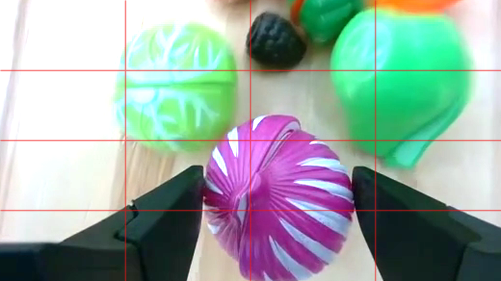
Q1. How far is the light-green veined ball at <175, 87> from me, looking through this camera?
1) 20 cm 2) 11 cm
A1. 2)

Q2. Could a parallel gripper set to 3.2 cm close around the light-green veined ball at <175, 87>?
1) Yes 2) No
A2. 2)

